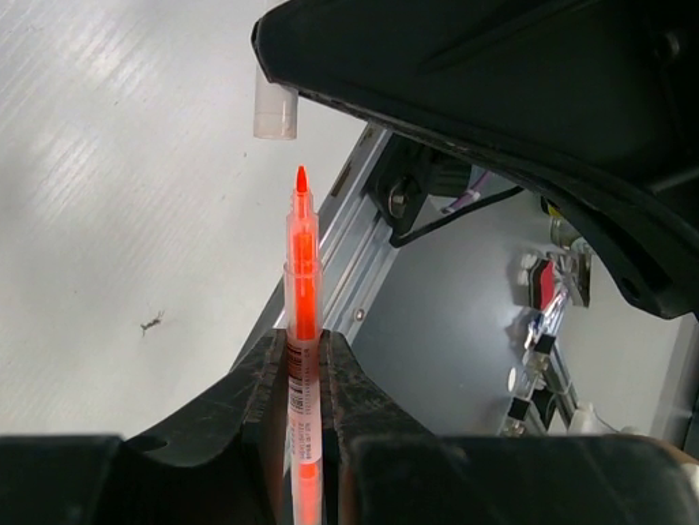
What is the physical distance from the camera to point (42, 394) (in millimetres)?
248

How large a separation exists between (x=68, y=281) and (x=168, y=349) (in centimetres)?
7.3

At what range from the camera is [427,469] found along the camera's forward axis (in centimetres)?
3.3

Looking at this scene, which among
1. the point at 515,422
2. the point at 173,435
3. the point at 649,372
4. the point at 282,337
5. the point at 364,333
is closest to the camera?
the point at 173,435

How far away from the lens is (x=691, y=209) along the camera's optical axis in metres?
0.107

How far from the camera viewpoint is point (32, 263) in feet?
0.771

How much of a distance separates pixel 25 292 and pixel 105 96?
10.0 cm

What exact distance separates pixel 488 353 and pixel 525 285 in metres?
0.129

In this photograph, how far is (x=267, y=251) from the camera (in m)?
0.354

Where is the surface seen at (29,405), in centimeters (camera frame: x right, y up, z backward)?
(-15.3, -6.8, -24.3)

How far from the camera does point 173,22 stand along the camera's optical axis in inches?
10.76

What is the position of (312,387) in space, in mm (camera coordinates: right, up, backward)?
(-10, -33, -138)

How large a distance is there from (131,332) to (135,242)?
49 mm

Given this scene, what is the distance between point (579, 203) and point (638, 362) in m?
2.453

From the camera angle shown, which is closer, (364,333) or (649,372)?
(364,333)

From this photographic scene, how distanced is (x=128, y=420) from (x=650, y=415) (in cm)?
234.4

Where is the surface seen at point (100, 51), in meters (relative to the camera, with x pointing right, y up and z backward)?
(-0.117, 0.099, -0.245)

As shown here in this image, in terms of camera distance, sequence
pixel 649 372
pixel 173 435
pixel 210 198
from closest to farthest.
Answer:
pixel 173 435
pixel 210 198
pixel 649 372

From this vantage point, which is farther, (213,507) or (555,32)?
(555,32)

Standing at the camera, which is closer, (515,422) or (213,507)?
(213,507)

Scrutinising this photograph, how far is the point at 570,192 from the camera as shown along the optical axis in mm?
123

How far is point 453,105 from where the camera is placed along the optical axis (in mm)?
110

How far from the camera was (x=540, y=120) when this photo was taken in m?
0.109
